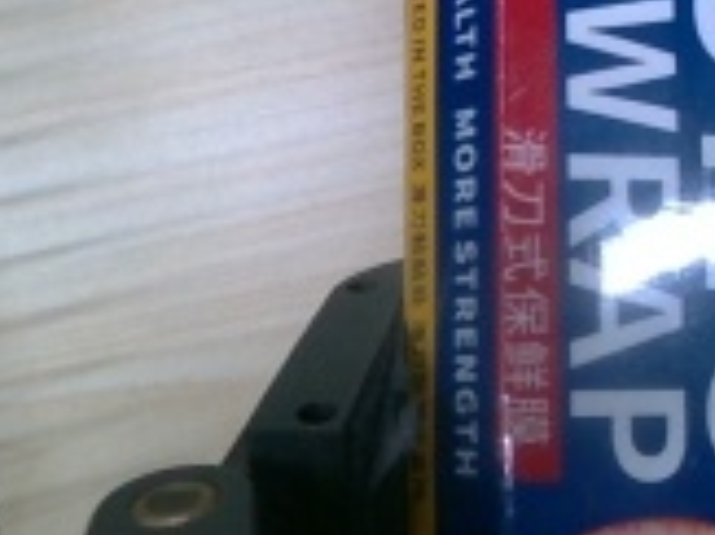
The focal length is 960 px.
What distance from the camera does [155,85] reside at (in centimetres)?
22.4

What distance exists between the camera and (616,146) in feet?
0.27

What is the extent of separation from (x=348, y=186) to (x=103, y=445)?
0.08 metres

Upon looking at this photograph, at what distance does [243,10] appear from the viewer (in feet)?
0.73

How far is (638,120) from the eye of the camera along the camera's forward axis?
8.3 centimetres

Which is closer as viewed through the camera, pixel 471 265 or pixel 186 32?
pixel 471 265

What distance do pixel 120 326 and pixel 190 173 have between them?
3.8 centimetres

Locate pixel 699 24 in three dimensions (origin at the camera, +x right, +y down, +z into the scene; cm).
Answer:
(3.2, -2.3, 8.4)

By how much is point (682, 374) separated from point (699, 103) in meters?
0.03

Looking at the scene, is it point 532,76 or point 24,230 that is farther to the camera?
point 24,230

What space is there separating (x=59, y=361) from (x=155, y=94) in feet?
0.21

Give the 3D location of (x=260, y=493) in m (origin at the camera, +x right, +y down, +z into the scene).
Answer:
(-0.007, 0.017, 0.075)

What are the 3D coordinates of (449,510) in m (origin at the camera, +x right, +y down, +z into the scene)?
(0.008, 0.020, 0.080)

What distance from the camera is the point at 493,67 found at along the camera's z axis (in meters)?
0.09

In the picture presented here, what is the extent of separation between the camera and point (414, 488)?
0.09 m

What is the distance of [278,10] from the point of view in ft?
0.72

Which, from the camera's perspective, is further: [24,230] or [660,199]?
[24,230]

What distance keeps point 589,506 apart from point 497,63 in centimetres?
3.9

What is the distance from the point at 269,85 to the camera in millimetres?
222

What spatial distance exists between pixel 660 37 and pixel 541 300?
2.7 cm

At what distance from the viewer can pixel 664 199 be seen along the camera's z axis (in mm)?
82
